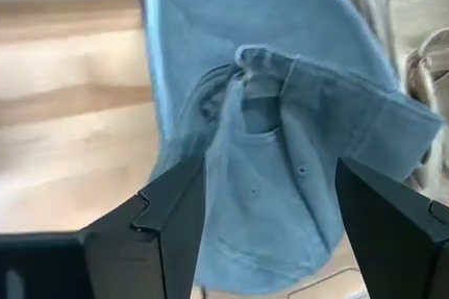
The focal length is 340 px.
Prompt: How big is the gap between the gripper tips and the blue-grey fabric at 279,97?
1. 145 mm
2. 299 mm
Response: 1. 145 mm

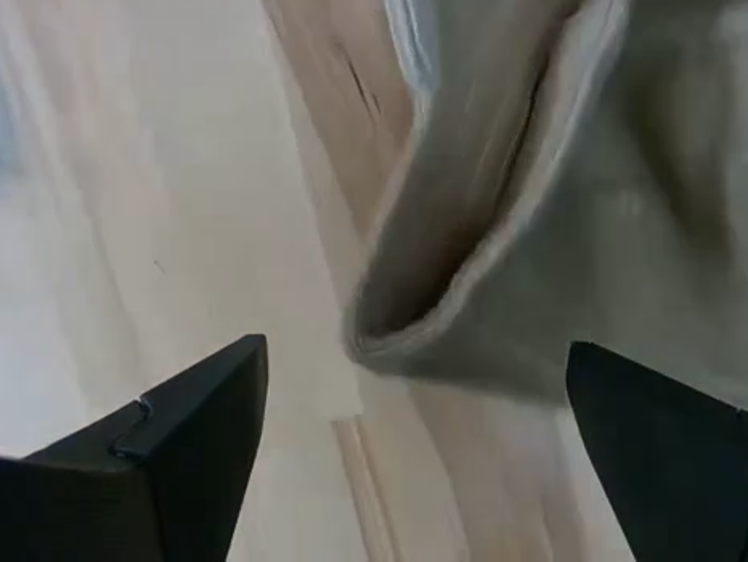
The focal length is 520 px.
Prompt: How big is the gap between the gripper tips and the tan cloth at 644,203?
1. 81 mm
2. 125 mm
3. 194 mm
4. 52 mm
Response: 1. 81 mm

